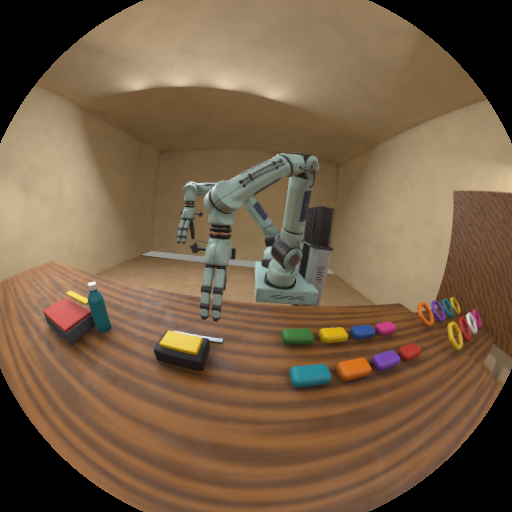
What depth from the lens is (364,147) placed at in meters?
2.48

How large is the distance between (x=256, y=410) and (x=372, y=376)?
0.32 metres

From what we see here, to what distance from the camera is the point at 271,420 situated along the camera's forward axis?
21.5 centimetres

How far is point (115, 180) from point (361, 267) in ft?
17.64

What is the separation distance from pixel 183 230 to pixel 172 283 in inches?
80.65

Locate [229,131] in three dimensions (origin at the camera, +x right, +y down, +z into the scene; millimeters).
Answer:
(-560, -2630, 2857)

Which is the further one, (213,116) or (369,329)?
(213,116)

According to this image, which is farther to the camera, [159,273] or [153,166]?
[153,166]

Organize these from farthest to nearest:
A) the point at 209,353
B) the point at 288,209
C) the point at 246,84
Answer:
1. the point at 246,84
2. the point at 288,209
3. the point at 209,353

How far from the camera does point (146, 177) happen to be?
347.4 cm

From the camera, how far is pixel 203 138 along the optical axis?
10.406ft

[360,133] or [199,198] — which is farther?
[199,198]

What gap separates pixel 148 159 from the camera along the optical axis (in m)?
3.32

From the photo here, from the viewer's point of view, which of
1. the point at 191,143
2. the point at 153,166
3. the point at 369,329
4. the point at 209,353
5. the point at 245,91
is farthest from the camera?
the point at 153,166

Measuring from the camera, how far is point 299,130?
2543 mm

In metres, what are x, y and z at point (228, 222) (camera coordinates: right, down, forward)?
(-0.070, -0.085, 0.418)

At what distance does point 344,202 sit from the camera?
12.232 ft

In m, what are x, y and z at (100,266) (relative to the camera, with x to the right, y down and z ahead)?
(-3.083, 0.208, 2.331)

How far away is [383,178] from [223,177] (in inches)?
144.35

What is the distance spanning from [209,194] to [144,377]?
0.48 metres

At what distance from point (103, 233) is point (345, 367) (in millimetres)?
3900

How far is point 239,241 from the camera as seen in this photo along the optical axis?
4367mm

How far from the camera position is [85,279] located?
0.59 meters
